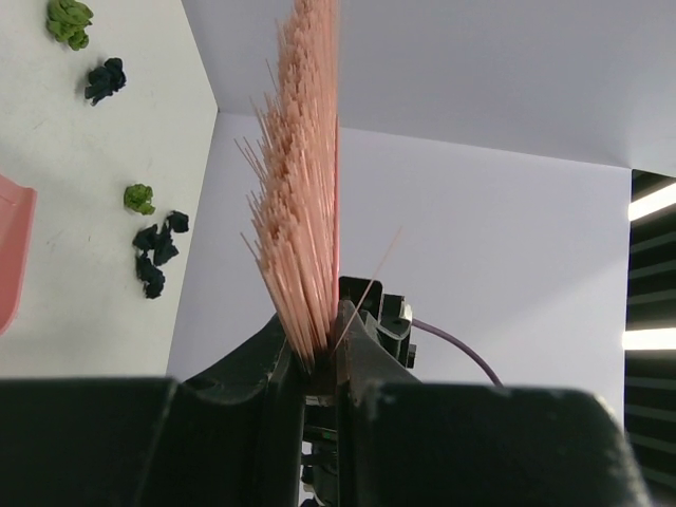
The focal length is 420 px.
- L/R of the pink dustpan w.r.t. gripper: Left
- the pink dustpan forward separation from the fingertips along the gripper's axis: 0.15 m
